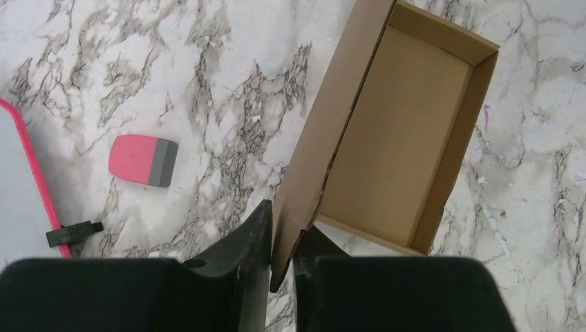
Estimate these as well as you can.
Question: Need depth of the surface at (x=358, y=169) from the camera.
Answer: About 27.9 cm

Question: Tell me the distance from the camera to the surface at (x=177, y=206).
Answer: About 28.1 cm

Question: What's the camera's distance to the surface at (x=211, y=295)?
Answer: About 4.8 cm

Question: Please tell me whether the surface at (x=502, y=161) or the surface at (x=23, y=318) is farther from the camera.
Answer: The surface at (x=502, y=161)

Question: Estimate the distance between the camera and the surface at (x=560, y=310).
Answer: About 27.2 cm

Question: Work out how far the surface at (x=513, y=198) is from the camera's viewpoint.
Answer: About 28.0 cm

